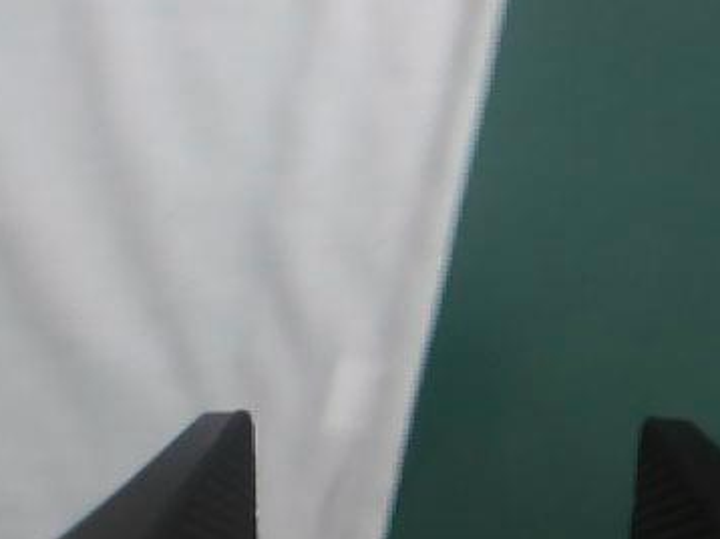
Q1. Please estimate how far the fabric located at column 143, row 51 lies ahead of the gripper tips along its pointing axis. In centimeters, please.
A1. Approximately 15.6 centimeters.

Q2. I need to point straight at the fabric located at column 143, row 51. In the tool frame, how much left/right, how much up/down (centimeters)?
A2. To center the fabric located at column 143, row 51 on the tool axis, the gripper moves 7.8 centimeters left and 2.4 centimeters up.

